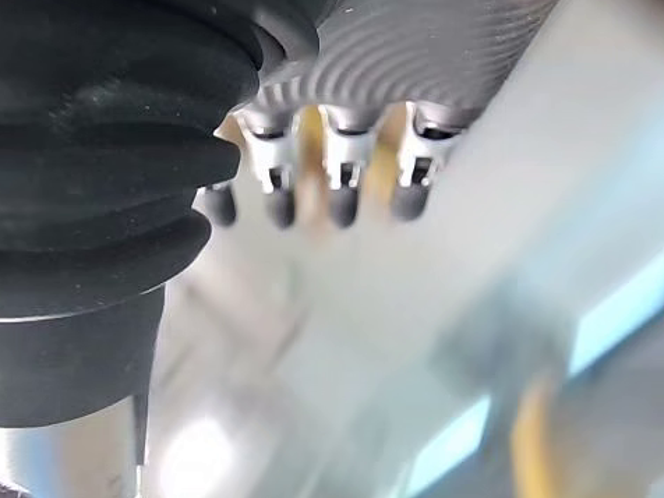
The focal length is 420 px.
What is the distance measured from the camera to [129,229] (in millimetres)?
60

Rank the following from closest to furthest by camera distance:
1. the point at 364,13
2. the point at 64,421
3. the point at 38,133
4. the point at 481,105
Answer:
the point at 38,133, the point at 64,421, the point at 364,13, the point at 481,105

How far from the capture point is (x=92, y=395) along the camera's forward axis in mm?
68

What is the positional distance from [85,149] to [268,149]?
112 mm

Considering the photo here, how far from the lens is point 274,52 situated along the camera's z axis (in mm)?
74

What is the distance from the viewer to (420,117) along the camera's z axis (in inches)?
5.77

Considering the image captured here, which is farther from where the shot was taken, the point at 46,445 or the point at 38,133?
the point at 46,445

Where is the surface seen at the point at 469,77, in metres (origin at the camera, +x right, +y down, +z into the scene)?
(0.035, -0.044, 0.118)

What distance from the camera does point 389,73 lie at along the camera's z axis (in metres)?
0.13

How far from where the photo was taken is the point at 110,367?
0.222 feet

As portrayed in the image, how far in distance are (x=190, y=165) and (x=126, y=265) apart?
0.058 ft

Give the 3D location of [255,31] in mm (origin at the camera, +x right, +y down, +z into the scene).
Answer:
(-11, -31, 62)

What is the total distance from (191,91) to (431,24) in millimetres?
65

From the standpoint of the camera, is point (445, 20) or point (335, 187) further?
point (335, 187)

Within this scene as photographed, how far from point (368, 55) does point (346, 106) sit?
0.02 meters

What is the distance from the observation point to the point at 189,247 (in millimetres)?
68

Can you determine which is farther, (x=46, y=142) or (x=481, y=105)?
(x=481, y=105)

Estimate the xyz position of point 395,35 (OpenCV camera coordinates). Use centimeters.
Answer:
(1.5, -5.1, 10.8)

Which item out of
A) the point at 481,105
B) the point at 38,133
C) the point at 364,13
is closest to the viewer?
the point at 38,133

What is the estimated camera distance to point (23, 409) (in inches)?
2.47

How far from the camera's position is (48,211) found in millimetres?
47

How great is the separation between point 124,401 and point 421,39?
0.345ft

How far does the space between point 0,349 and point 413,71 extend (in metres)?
0.12
